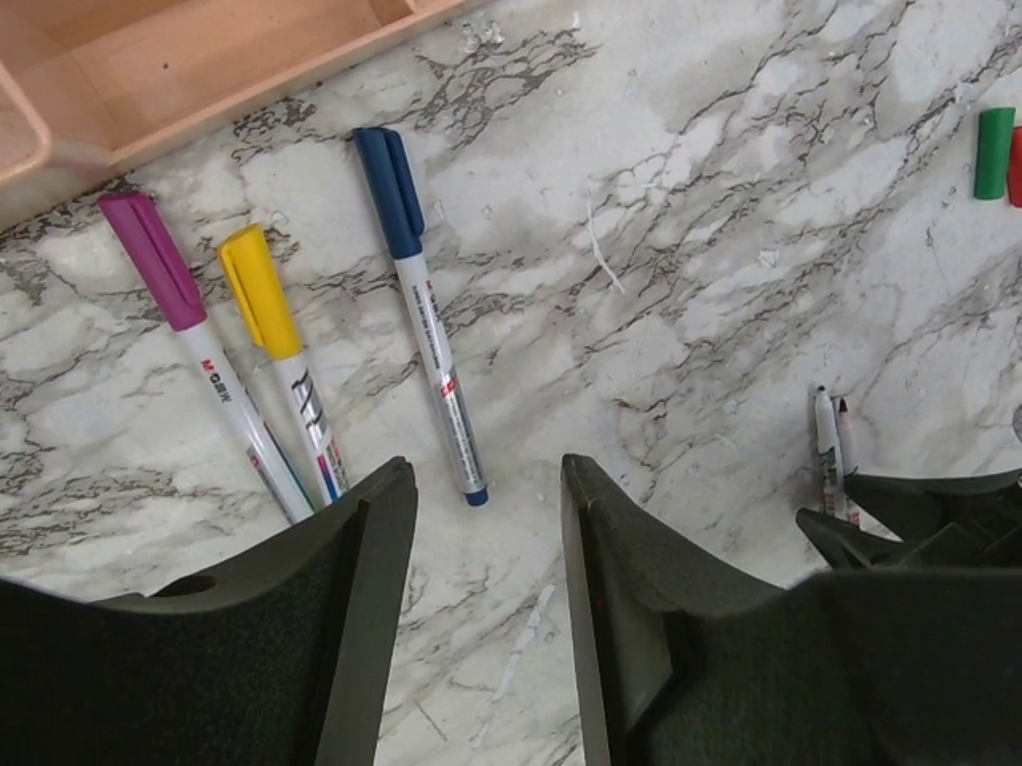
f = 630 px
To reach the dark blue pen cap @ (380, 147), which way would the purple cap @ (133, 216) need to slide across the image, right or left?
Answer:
right
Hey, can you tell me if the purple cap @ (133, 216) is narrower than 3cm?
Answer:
Yes.
